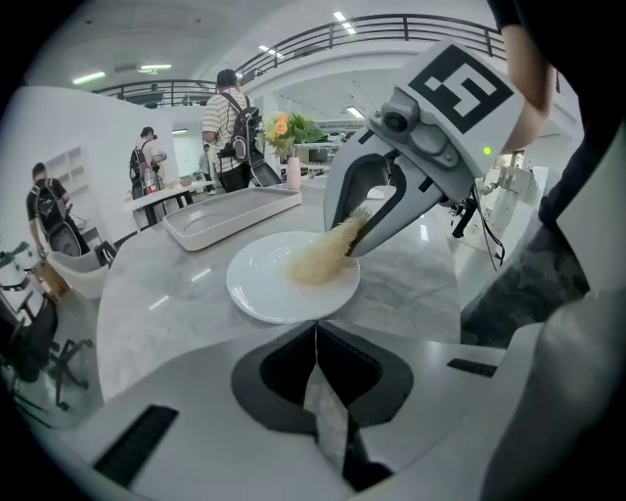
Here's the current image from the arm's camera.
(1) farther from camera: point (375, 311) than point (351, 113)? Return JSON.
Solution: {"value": false}
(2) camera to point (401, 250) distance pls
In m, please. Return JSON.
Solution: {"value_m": 0.222}
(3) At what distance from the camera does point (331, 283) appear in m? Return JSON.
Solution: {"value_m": 0.157}
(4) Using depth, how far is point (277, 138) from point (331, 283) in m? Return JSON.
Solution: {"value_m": 0.544}
